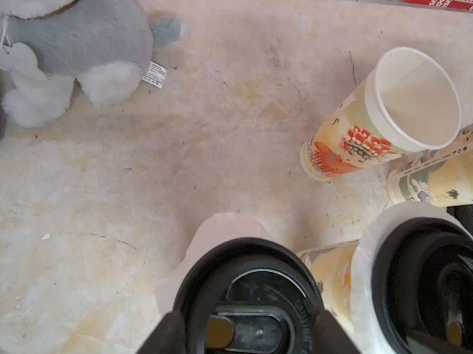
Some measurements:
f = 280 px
Does the black lid located at (248, 285) fail to be farther from the lens than the cup located at (355, 133)?
[a] yes
[b] no
[a] yes
Does the cup located at (355, 133) lie within pixel columns 0 to width / 2?
[a] yes
[b] no
[b] no
Suppose wrapping paper unrolled sideways across the frame reached the black lid located at (248, 285) first and the cup located at (355, 133) second. Which edge, left or right, did it start at?
[a] left
[b] right
[a] left
Zoomed in at the bottom of this image and scrolling up, which of the cup located at (355, 133) or the black lid located at (248, 285) comes into view first?
[a] the cup
[b] the black lid
[b] the black lid
Suppose a leash fixed at the camera lets a toy go as far as the black lid located at (248, 285) at most. Could the toy get to the cup located at (355, 133)?
[a] no
[b] yes
[a] no
